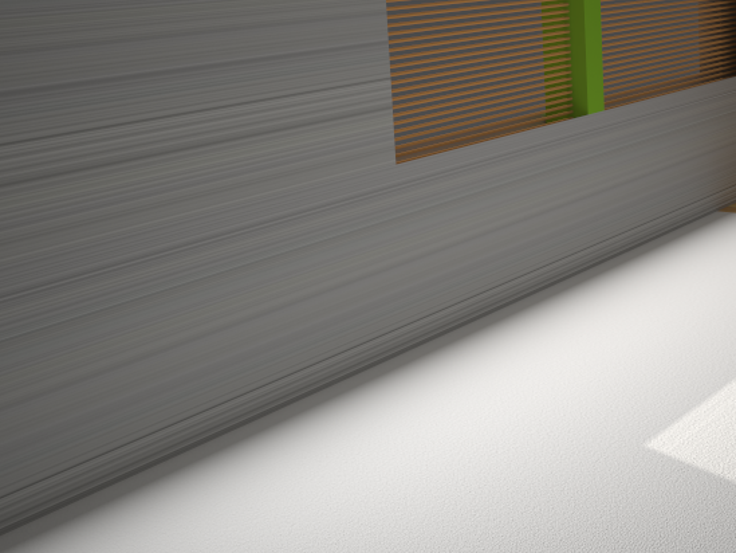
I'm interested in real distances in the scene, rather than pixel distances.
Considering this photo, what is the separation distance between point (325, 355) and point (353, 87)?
87 centimetres

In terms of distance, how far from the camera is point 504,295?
15.2ft

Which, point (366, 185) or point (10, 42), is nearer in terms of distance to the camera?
point (10, 42)

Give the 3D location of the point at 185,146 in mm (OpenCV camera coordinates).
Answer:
(-513, -365, 3349)

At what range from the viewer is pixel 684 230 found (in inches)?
222

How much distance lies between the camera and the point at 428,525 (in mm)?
2953

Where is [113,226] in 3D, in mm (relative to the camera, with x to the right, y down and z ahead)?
(-678, -137, 3203)

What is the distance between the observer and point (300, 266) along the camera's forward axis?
148 inches

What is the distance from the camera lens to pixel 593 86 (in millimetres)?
4954

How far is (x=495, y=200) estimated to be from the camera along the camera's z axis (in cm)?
451

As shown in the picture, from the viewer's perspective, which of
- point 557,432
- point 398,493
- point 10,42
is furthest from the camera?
point 557,432

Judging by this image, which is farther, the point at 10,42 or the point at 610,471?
the point at 610,471

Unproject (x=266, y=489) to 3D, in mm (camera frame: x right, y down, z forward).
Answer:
(-265, 552, 3221)

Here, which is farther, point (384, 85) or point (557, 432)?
point (384, 85)

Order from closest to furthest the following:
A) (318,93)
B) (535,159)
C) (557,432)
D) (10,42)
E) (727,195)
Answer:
(10,42) < (557,432) < (318,93) < (535,159) < (727,195)

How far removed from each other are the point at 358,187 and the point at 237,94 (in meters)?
0.62

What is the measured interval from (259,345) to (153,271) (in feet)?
1.59

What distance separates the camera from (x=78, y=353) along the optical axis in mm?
3179

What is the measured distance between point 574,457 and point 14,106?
1.72m

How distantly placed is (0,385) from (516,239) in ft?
7.36

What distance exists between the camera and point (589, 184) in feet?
16.5

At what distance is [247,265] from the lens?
11.8ft

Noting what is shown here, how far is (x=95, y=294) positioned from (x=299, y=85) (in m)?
0.93
